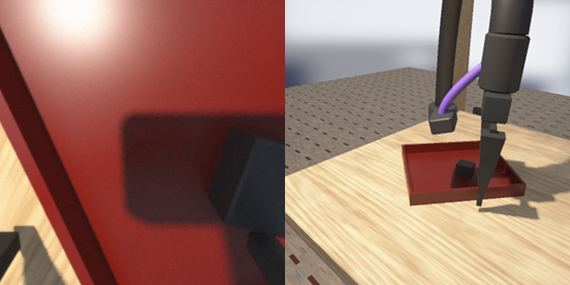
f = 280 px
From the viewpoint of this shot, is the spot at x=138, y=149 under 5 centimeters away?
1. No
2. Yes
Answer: 1. No
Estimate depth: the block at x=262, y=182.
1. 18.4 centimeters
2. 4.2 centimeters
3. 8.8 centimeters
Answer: 3. 8.8 centimeters
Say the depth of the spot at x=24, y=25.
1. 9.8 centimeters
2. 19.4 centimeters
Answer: 1. 9.8 centimeters
